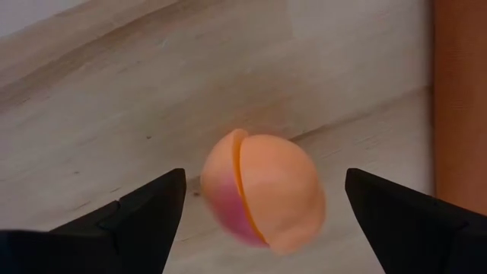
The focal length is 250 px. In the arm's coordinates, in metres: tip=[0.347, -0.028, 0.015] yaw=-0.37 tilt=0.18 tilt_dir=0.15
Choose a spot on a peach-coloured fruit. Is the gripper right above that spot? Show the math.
Peach-coloured fruit: pixel (264, 195)
Going straight down, the gripper lands at: (268, 182)
Offset right in the image ≈ -0.006 m
Offset up in the image ≈ 0.004 m
Image right, in the arm's axes = (cos(yaw), sin(yaw)) = (cos(-0.37), sin(-0.37)) = (0.932, -0.362)
Image up, in the arm's axes = (-sin(yaw), cos(yaw)) = (0.362, 0.932)
Move = offset right * image right + offset up * image up = -0.006 * (0.932, -0.362) + 0.004 * (0.362, 0.932) = (-0.004, 0.006) m
Target = tip + move = (0.347, -0.028) + (-0.004, 0.006) = (0.343, -0.022) m
Distance to move = sqrt((-0.004)^2 + 0.006^2) = 0.007 m
Lined up (within 0.02 m)? 0.007 < 0.02, so yes
